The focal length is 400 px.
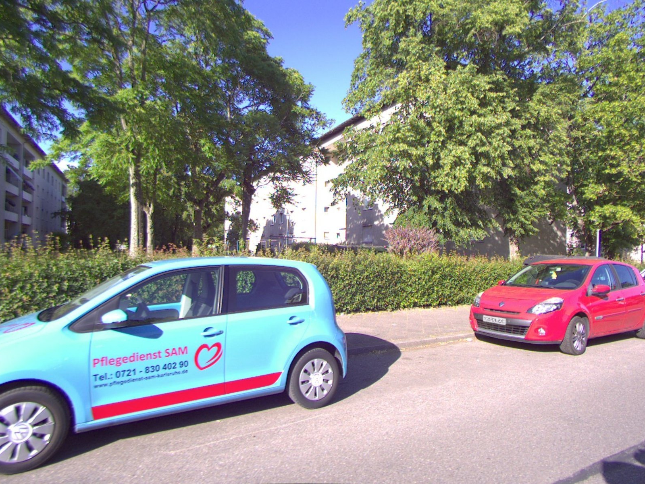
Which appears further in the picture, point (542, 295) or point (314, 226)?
point (314, 226)

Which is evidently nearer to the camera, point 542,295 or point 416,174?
point 542,295

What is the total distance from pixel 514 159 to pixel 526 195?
5.90ft

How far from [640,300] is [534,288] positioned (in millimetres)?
2427

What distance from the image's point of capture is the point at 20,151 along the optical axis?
43009 millimetres

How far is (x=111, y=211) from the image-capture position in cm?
3615

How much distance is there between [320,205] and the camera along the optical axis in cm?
4436

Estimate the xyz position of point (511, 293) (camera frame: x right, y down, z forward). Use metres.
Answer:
(3.22, 0.84, 6.89)

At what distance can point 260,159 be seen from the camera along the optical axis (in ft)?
73.8

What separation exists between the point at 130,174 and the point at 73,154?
559 centimetres

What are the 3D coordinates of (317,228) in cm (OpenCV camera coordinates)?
(-60, -142, 4419)

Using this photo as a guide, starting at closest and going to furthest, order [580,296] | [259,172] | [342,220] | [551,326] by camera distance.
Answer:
[551,326] → [580,296] → [259,172] → [342,220]

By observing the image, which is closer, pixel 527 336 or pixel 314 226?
pixel 527 336

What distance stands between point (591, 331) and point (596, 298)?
0.57 m

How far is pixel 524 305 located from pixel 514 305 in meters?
0.16

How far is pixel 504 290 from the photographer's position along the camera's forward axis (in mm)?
7155

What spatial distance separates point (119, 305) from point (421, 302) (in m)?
8.46

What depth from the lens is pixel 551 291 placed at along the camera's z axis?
6669mm

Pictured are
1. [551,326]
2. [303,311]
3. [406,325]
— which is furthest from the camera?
[406,325]

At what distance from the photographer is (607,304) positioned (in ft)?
22.9

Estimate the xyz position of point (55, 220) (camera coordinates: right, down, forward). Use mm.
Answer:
(-44308, -3509, 64089)

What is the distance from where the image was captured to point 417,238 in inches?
681

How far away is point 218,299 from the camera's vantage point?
3.62 meters
